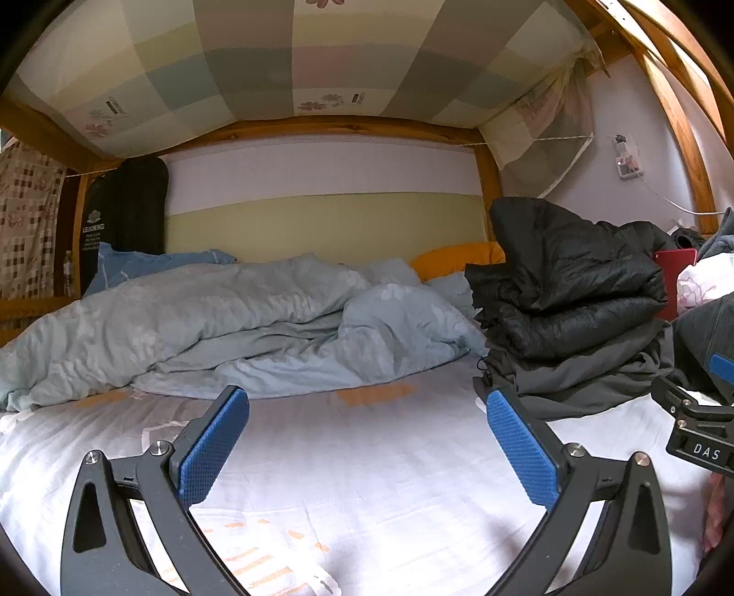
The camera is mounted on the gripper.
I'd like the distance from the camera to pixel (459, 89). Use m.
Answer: Around 0.726 m.
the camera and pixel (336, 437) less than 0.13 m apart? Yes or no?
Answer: No.
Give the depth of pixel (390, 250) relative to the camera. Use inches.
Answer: Around 44.3 in.
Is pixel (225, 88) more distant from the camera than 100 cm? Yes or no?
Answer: No.
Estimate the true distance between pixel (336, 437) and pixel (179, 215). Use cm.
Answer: Around 107.7 cm.
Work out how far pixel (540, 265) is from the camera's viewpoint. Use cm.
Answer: Around 31.2 cm.
